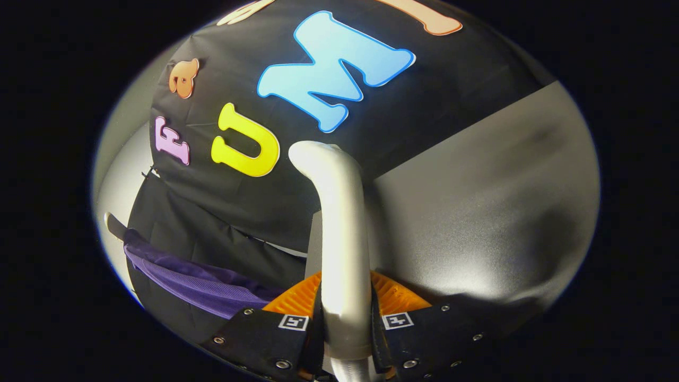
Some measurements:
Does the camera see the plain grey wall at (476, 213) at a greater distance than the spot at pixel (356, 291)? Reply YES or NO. YES.
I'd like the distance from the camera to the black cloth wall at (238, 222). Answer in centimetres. Around 82.2 cm.
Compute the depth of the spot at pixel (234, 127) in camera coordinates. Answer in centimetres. Around 46.5 cm.
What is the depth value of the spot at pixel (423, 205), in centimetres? Around 15.7 cm.
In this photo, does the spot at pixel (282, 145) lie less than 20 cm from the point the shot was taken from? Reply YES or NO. NO.
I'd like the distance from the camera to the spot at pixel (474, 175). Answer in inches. Around 4.8 in.
